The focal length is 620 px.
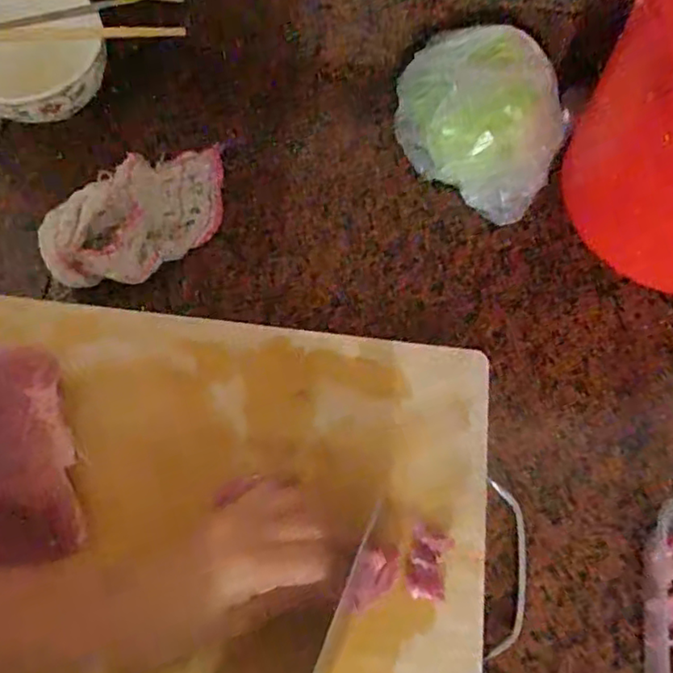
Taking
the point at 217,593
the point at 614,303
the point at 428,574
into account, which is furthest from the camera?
the point at 614,303

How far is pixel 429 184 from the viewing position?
50.0 centimetres

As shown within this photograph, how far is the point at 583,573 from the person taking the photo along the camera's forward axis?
1.326 ft

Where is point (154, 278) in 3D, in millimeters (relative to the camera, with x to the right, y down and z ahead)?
(-135, -43, 459)

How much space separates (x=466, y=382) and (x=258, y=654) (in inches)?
8.51

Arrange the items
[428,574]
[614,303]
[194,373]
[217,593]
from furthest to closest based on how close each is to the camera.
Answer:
[614,303]
[194,373]
[428,574]
[217,593]

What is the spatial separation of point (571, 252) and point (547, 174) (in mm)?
65

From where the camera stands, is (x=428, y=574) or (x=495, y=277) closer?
(x=428, y=574)

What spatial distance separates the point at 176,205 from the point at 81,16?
0.522 ft

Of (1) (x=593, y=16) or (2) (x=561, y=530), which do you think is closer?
(2) (x=561, y=530)

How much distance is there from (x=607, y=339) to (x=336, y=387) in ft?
0.68

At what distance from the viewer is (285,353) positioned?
43.1 cm

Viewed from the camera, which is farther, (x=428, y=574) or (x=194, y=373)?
(x=194, y=373)

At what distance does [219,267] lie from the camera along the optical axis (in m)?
0.47

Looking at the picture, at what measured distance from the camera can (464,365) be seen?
43.2 centimetres

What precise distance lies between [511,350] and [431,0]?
0.922 feet

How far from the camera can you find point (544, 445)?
0.43 m

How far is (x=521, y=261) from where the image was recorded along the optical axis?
1.579 ft

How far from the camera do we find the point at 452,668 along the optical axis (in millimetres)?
366

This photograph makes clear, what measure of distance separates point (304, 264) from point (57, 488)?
232 millimetres

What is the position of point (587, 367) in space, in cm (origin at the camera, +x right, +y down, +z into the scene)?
(18.3, 2.3, 45.3)

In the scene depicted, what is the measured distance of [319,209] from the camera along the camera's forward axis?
499mm

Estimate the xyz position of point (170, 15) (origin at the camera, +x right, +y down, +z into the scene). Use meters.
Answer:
(-0.127, -0.246, 0.476)
